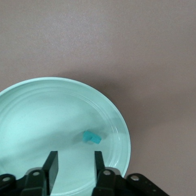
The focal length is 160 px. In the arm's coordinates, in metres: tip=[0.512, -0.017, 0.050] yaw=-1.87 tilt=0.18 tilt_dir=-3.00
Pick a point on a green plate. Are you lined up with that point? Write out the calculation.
Green plate: at (6, 122)
Going straight down, the gripper lands at: (74, 135)
Offset right in the picture ≈ -0.087 m
Offset up in the picture ≈ 0.023 m
Picture right, in the arm's axes = (cos(yaw), sin(yaw)) = (cos(-1.87), sin(-1.87)) = (-0.295, -0.956)
Picture up, in the arm's axes = (-sin(yaw), cos(yaw)) = (0.956, -0.295)
Move = offset right × picture right + offset up × picture up = -0.087 × (-0.295, -0.956) + 0.023 × (0.956, -0.295) = (0.048, 0.076) m
New position = tip + move = (0.512, -0.017) + (0.048, 0.076) = (0.560, 0.059) m
Distance to move = √(0.048² + 0.076²) = 0.090 m
Lined up (within 0.02 m)? 0.090 ≥ 0.02, so no
